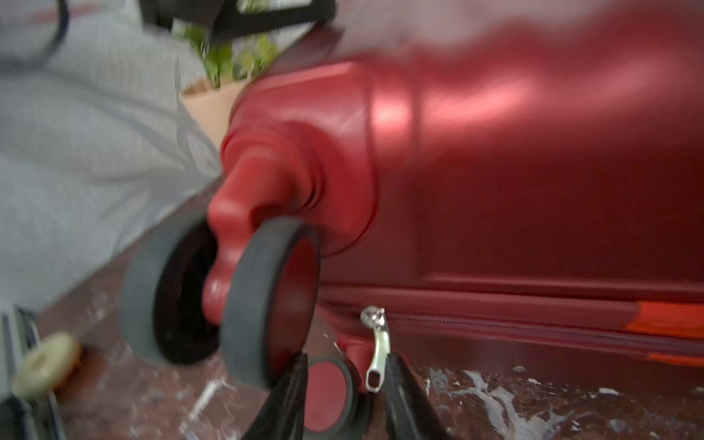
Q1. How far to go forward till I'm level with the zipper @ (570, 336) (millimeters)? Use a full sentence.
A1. The gripper's remaining advance to be level with the zipper @ (570, 336) is 36 mm.

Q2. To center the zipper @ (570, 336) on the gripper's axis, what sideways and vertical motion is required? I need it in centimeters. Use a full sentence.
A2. The alignment correction needed for the zipper @ (570, 336) in gripper coordinates is 12.6 cm to the right and 2.8 cm down.

